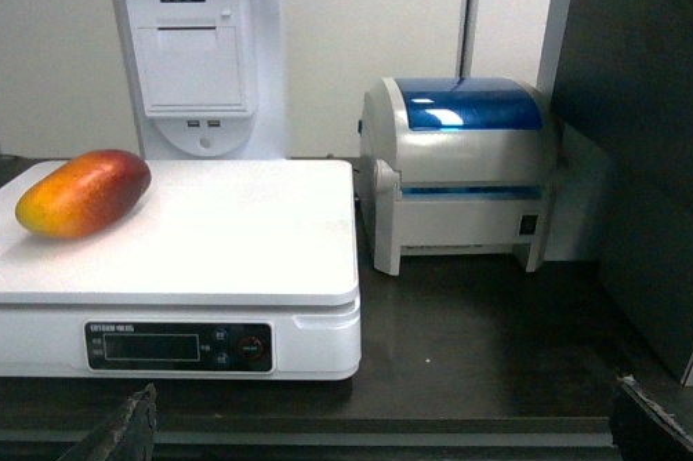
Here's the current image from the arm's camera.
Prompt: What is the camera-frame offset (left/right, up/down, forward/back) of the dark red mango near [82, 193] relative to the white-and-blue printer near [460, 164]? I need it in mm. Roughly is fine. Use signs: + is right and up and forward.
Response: (-310, -40, -84)

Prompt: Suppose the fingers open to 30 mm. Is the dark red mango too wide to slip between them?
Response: Yes.

